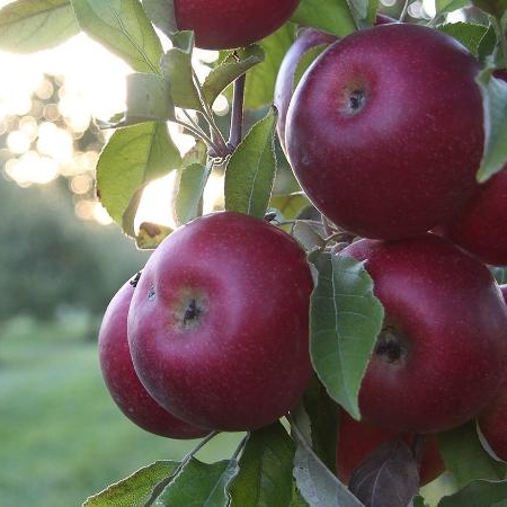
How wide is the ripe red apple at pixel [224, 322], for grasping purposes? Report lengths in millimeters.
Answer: 76mm
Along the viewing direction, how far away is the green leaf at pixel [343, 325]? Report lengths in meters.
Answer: 0.428m
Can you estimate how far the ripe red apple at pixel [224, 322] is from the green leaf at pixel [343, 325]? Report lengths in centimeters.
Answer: 4.3cm
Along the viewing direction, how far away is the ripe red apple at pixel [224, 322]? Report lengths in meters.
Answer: 0.445m
